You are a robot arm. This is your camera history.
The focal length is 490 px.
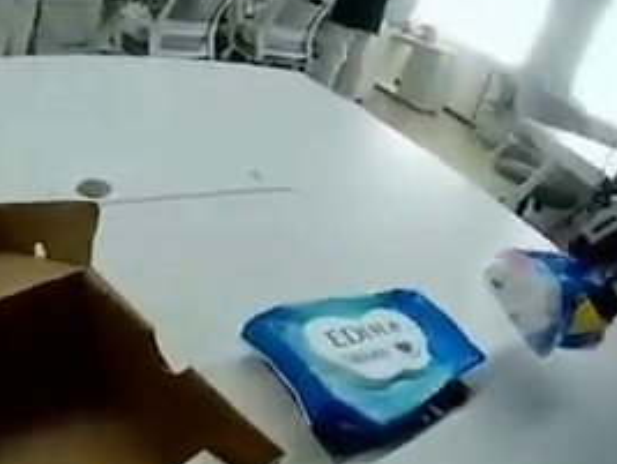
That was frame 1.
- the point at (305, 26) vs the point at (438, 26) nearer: The point at (305, 26)
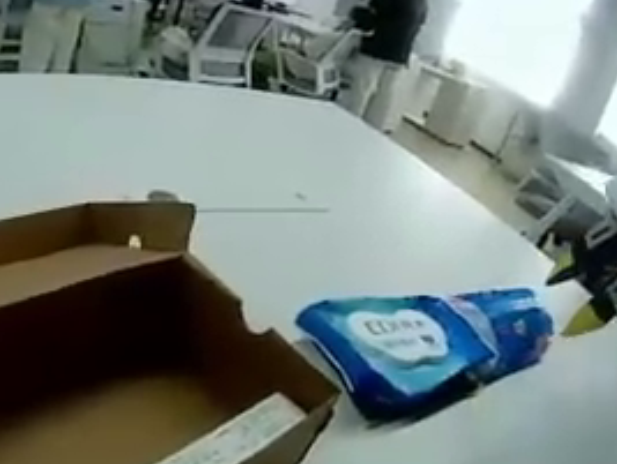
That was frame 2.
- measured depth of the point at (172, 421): 0.31 m
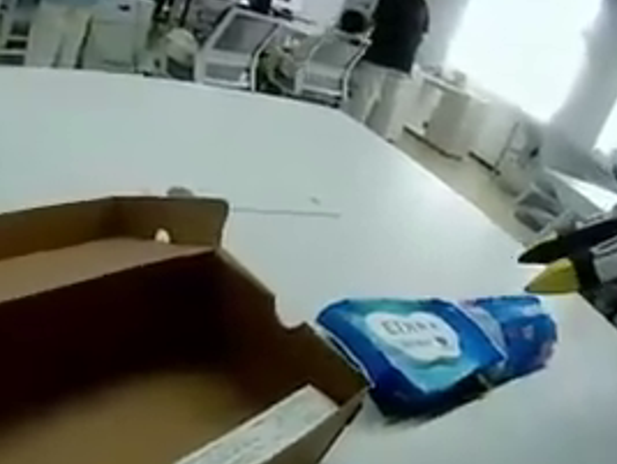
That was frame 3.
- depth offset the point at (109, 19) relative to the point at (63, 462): 2.23 m
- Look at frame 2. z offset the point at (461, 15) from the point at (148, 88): 3.61 m
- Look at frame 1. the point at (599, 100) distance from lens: 3.49 m
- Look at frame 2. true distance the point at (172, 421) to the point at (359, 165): 0.69 m
